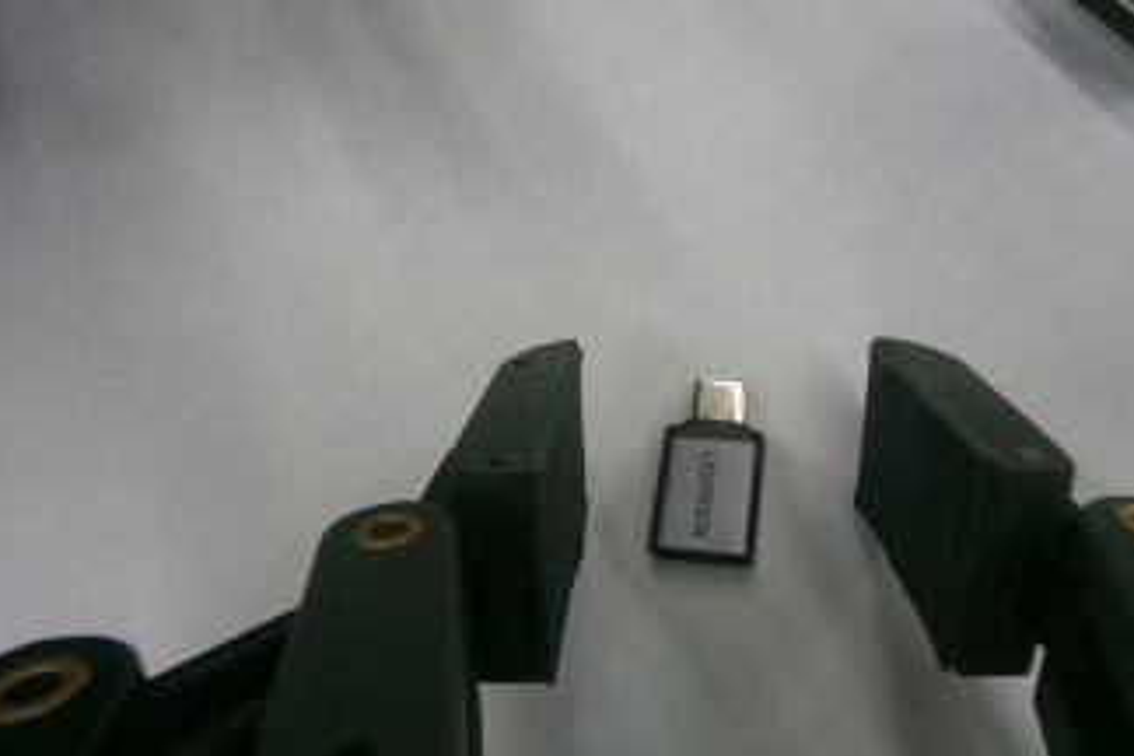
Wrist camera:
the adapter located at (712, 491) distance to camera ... 10.2cm
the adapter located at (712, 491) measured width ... 1.3cm
